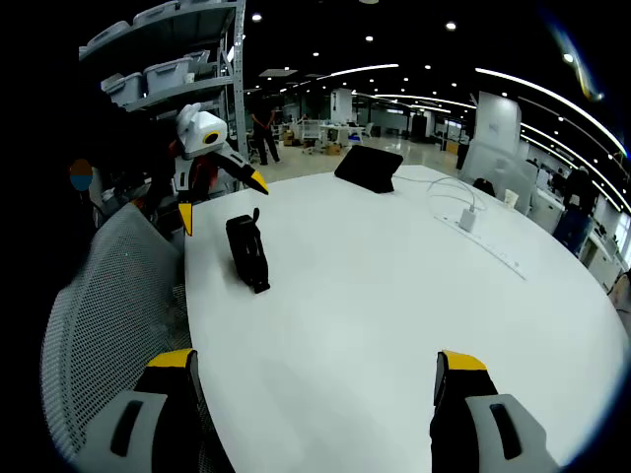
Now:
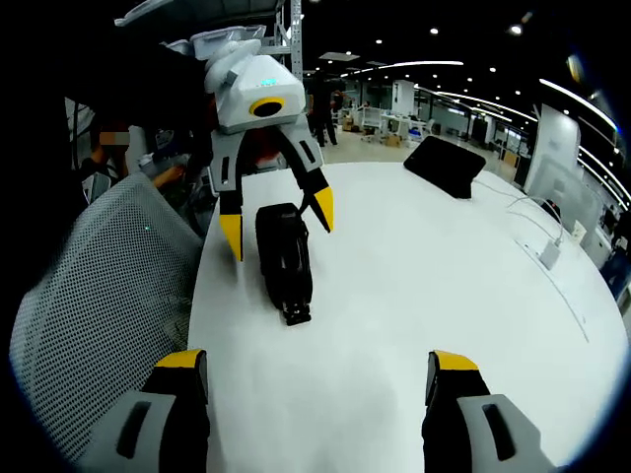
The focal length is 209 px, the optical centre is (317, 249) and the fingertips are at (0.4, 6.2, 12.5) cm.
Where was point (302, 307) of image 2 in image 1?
[263, 280]
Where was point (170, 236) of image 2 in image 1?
[158, 250]
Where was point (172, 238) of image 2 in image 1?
[159, 252]
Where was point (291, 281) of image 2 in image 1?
[253, 263]
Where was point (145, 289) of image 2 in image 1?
[148, 289]
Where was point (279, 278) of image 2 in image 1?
[246, 260]
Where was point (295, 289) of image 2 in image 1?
[256, 267]
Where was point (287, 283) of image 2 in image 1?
[250, 264]
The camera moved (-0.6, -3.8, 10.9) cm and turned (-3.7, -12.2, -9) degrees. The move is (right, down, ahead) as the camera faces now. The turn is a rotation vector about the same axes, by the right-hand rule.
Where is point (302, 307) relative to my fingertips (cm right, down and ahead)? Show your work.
In image 1: (263, 280)
Lens distortion: small
Corrected for the turn = (263, 280) rotated by (3.7, 12.2, 9) degrees = (306, 260)
Parallax in y = 260 - 307 = -47 px
Pixels from centre = 260 - 249 = 11 px
Depth = (focal length * move down - pixels from centre * move ahead) / parallax = (209 * (-3.8) - 11 * 10.9) / (-47) = (-794.2 - 119.9) / (-47) = -914.1 / (-47) = 19.4 cm
Right of the camera ~ -1.5 cm
Down from the camera ~ 5.6 cm
From the fingertips = (right, down, depth) - fingertips = (-1.5, 5.6, 19.4) - (0.4, 6.2, 12.5) = (-1.9, -0.6, 6.9) cm
Between the fingers? no
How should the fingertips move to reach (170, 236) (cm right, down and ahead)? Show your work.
In image 1: (158, 250)
Lens distortion: too large to triangulate
Depth by eye ~ 24.3 cm
Right of the camera ~ -21.0 cm
Down from the camera ~ -1.9 cm
From the fingertips = (right, down, depth) - fingertips = (-21.0, -1.9, 24.3) - (0.4, 6.2, 12.5) = (-21.4, -8.1, 11.8) cm
Between the fingers? no
